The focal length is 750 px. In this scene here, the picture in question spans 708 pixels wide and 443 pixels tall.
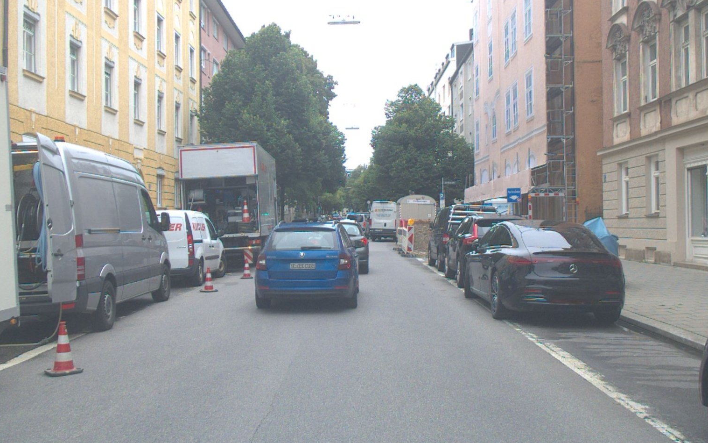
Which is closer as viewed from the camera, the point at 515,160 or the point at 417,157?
the point at 515,160

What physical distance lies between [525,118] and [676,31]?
542 inches

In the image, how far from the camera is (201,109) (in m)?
42.6

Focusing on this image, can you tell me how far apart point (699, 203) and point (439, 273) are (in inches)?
301

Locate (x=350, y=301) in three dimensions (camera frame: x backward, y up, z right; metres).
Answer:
(-12.75, -1.29, -0.07)

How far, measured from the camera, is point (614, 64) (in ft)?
88.7

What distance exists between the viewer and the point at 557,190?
3330 cm

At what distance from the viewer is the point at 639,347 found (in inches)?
370

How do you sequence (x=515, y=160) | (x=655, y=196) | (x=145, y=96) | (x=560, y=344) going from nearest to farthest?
(x=560, y=344) < (x=655, y=196) < (x=145, y=96) < (x=515, y=160)

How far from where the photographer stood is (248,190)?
2659 centimetres

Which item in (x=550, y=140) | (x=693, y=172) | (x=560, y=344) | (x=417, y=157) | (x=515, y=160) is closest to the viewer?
(x=560, y=344)

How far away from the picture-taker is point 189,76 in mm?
44570

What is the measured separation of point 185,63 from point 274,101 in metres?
6.29

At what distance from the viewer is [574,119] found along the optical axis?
31988mm

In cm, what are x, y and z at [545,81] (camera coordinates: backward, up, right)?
(-3157, 559, 801)

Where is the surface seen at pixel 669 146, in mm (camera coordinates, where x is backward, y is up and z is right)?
(-22247, 2110, 9294)

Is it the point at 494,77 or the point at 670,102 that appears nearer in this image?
the point at 670,102

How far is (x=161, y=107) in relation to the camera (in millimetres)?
39100

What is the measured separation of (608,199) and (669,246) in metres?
5.92

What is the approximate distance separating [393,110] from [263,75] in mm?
19568

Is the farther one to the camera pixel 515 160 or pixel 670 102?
pixel 515 160

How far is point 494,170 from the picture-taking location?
3956 centimetres

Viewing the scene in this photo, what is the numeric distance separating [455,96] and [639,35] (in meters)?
48.8
